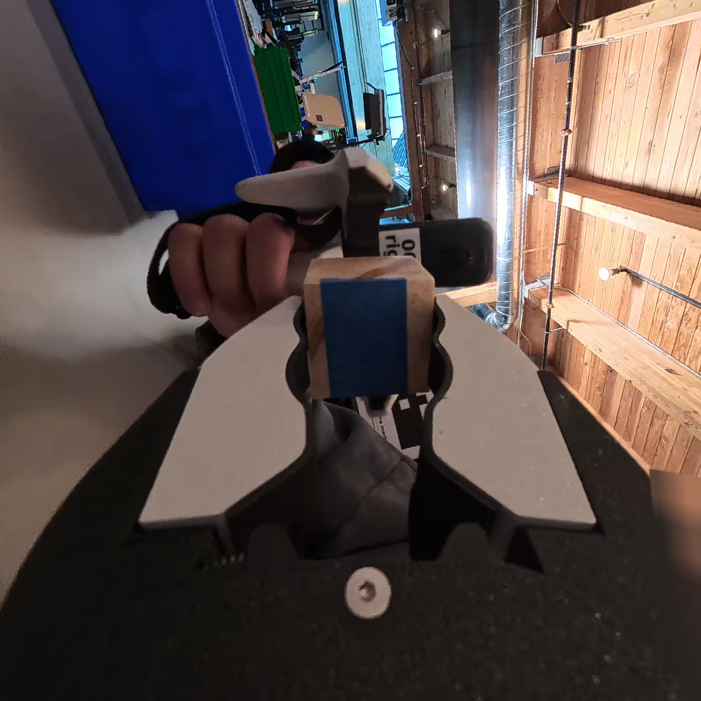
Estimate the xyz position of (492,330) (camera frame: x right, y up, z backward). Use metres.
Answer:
(0.040, 0.006, -0.105)

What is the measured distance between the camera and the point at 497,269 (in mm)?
4147

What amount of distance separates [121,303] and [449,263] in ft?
0.74

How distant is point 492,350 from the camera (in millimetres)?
97

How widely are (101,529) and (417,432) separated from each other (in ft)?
2.42

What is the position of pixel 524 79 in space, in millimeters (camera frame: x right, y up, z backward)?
(1537, 2396, -3110)

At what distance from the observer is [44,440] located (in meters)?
0.19

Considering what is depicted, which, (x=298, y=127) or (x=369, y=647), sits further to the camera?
(x=298, y=127)

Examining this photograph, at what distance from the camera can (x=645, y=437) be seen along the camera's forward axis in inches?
140.74

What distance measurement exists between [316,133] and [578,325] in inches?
123.28

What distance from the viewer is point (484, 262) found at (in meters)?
0.24

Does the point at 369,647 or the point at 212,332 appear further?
the point at 212,332

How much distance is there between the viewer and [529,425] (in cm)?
7.6

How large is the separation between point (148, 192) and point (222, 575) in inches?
13.60

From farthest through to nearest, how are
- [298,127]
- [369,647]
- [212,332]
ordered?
[298,127], [212,332], [369,647]

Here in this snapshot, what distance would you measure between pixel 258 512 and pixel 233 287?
0.521 ft

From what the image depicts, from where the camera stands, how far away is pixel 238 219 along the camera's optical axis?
0.21 m

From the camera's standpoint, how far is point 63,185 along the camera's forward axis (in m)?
0.23

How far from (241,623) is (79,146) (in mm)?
317

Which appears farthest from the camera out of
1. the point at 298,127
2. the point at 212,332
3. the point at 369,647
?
the point at 298,127

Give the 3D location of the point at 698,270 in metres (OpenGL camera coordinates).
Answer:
(2.597, 0.609, -2.651)

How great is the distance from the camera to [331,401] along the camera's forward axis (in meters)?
0.77
